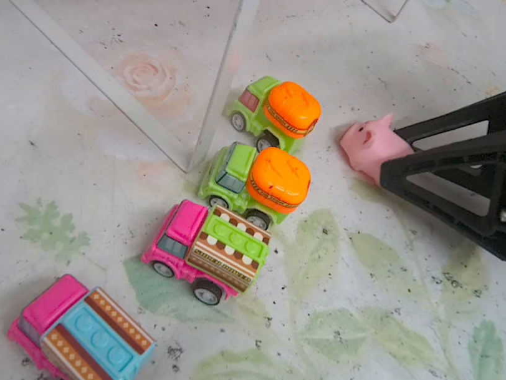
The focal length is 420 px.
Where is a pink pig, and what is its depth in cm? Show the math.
Pixel: (372, 145)
Endpoints: (350, 163), (397, 135)
Size in the image = sqrt((397 - 350)^2 + (163 - 135)^2) = 55 px
Real size ≈ 3.3 cm
Depth = focal length * real size / size in the image = 420 * 3.3 / 55 = 25.2 cm
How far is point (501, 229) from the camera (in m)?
0.22
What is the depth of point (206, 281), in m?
0.18
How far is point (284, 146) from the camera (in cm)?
24.2
